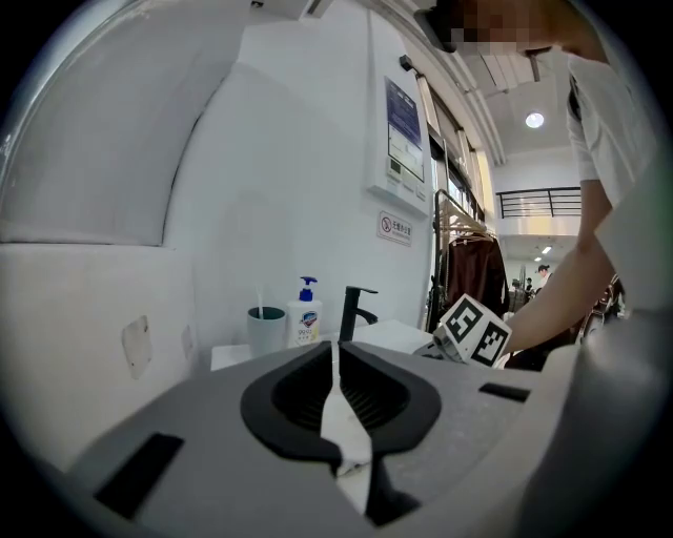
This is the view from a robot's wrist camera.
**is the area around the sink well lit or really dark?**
fairly well lit

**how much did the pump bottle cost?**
can't tell from the photo

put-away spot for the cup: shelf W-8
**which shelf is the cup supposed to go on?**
shelf W-8

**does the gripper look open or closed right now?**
looks closed, or nearly so

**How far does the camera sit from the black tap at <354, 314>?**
43.2 centimeters

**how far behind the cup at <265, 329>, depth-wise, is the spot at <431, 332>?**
48.0 centimeters

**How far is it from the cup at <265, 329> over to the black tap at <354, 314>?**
24.9 centimeters

